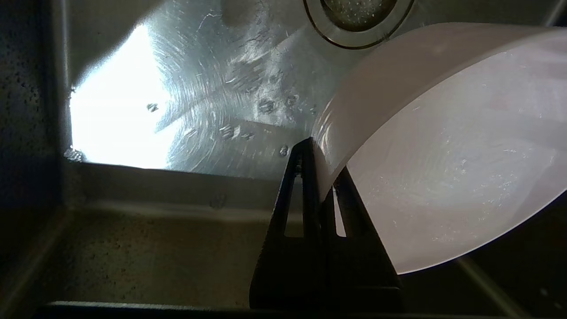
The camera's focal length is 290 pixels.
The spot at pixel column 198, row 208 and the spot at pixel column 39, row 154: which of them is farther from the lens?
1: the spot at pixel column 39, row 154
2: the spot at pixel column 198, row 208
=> 2
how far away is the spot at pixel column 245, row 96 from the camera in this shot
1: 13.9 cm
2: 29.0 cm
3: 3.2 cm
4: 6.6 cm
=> 2
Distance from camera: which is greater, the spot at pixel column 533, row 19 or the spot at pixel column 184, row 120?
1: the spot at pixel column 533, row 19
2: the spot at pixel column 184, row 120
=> 1
